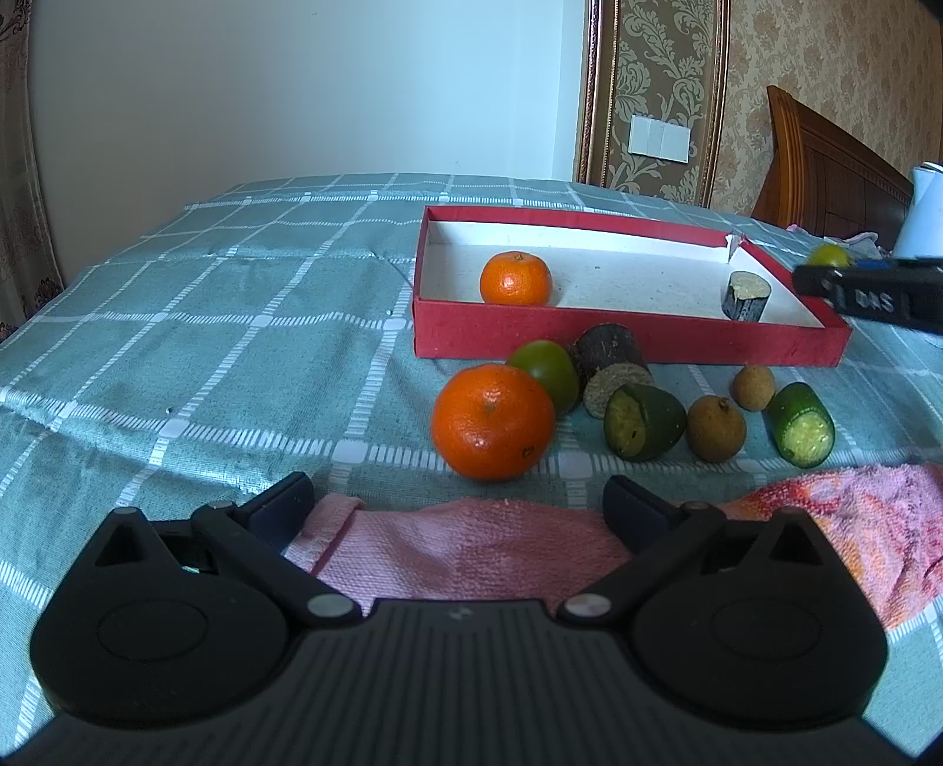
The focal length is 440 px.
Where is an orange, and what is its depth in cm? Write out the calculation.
Position in the image: (493, 416)
Edge pixels: (431, 422), (554, 422)
Span in the image = 554 - 431 = 123 px
Physical span ≈ 4.3 cm
Distance = focal length × physical span / span in the image = 440 × 4.3 / 123 = 15.4 cm
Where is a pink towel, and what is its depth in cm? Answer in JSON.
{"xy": [434, 567], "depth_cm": 11.3}
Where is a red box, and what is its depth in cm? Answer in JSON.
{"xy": [607, 261], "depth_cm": 34.9}
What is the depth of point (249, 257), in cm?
34.6
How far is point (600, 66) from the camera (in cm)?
68.6
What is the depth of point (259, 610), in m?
0.06
